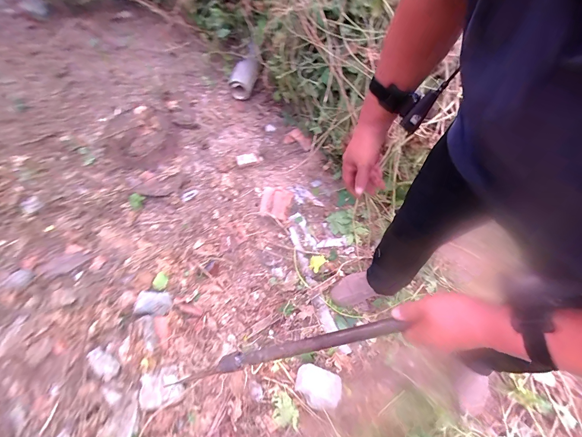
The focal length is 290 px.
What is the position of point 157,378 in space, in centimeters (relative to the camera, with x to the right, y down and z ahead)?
(-38.8, 46.5, 85.6)

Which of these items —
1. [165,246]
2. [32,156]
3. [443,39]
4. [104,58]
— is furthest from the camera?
[104,58]

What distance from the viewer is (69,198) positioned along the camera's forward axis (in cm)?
111.6

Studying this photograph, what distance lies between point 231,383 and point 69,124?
125.2 centimetres

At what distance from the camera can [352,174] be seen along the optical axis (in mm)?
569

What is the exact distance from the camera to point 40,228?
1061 mm

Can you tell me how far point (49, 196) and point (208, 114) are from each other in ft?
2.32

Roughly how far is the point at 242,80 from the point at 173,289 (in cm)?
90.6

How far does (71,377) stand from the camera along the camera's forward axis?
0.86 meters

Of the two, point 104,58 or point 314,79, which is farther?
point 104,58

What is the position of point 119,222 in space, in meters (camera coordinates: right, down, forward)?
(-0.639, 0.014, 1.094)

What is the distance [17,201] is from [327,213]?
1177 mm

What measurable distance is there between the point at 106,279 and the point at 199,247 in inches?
12.42

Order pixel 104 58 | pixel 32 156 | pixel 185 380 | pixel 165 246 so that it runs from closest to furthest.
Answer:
pixel 185 380, pixel 165 246, pixel 32 156, pixel 104 58

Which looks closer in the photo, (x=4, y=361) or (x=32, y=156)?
(x=4, y=361)

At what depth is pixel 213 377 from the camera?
88.6 cm

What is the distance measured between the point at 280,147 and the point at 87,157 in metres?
0.78

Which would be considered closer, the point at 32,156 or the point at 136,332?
the point at 136,332

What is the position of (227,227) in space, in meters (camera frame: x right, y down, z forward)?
(-0.237, 0.035, 1.100)

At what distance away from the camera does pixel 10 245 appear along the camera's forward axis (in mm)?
1043

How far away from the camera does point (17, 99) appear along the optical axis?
133.4cm

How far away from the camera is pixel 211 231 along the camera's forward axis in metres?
1.11

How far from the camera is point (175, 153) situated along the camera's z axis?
119.0cm
